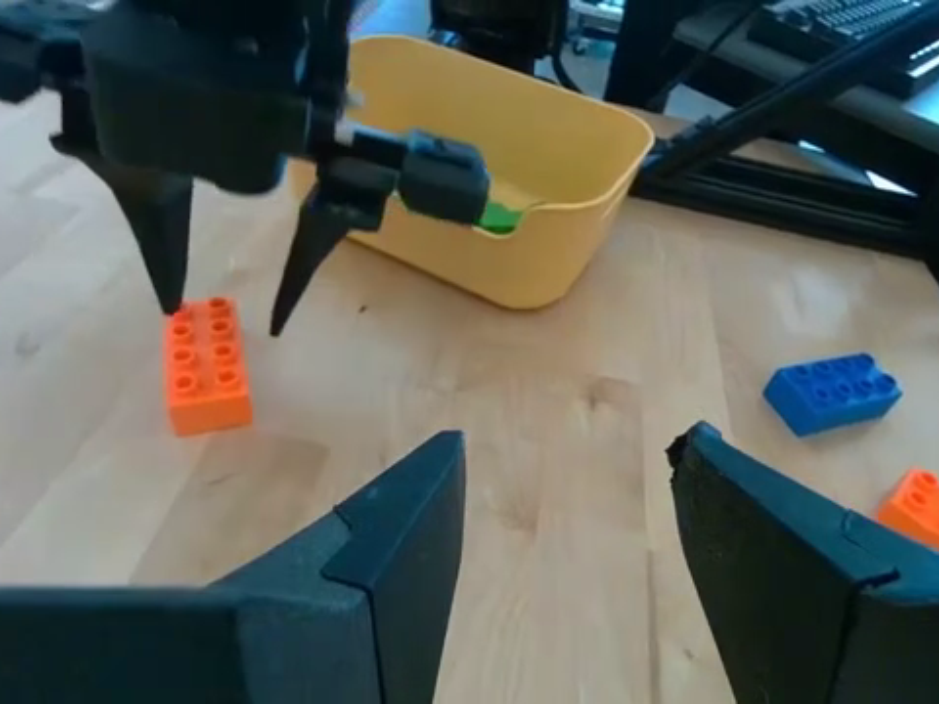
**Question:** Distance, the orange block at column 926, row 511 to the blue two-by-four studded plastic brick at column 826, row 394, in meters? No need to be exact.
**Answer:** 0.07 meters.

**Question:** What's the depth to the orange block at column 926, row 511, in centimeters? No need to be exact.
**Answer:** 28 centimeters.

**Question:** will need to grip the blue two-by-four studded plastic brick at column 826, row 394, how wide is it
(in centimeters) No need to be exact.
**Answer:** 4 centimeters.

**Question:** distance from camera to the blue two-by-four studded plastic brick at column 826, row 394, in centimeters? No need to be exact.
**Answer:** 32 centimeters.

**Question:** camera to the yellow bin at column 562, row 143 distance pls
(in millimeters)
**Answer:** 417 millimeters.

